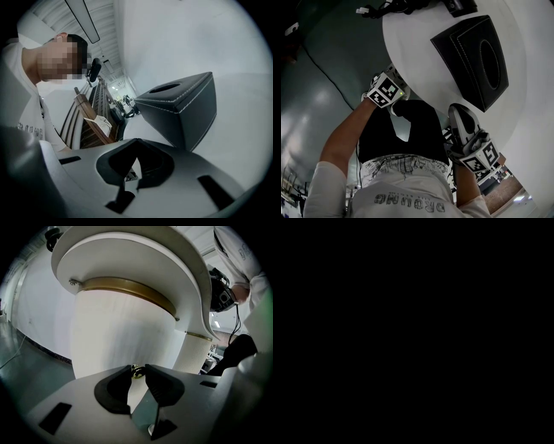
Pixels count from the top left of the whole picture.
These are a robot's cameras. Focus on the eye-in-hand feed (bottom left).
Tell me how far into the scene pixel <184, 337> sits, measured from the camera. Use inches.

About 23.2in

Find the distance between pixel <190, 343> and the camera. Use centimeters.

About 52.2cm

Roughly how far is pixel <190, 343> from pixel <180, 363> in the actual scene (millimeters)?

About 228mm

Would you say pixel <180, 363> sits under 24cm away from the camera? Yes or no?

No

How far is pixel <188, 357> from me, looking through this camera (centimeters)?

About 51.0cm

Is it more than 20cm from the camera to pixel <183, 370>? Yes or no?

Yes

